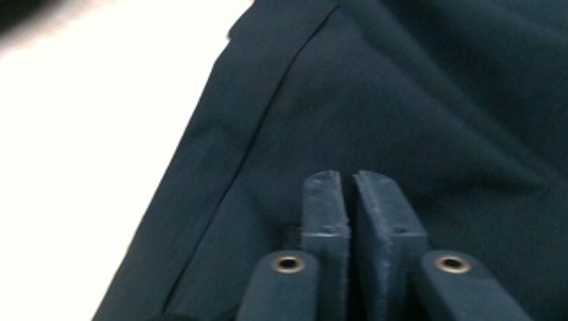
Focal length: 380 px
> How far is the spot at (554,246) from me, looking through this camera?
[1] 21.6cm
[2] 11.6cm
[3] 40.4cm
2
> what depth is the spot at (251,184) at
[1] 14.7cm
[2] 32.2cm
1
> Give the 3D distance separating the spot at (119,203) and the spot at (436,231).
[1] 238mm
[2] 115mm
2
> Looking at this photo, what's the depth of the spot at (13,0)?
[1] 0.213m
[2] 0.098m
1
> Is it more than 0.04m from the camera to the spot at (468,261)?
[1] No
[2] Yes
2
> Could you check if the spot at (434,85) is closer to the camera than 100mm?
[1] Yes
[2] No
2
